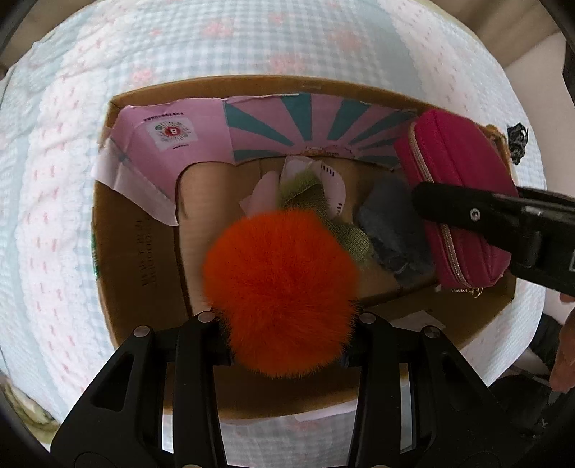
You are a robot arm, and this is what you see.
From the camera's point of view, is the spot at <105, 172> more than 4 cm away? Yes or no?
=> Yes
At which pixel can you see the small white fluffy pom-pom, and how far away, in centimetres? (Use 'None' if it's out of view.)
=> None
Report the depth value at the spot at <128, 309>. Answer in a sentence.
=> The camera is 9.2 cm from the spot at <128, 309>.
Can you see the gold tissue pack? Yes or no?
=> No
